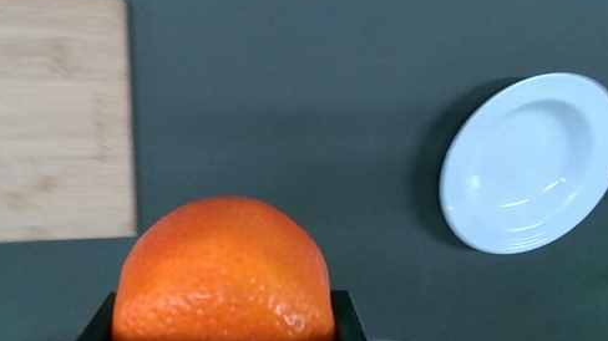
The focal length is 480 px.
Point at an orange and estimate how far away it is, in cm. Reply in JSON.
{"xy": [224, 319], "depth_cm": 12.1}
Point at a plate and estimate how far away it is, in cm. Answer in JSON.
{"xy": [532, 163], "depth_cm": 56.3}
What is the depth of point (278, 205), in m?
0.535
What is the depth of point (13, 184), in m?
0.462
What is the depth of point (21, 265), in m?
0.506
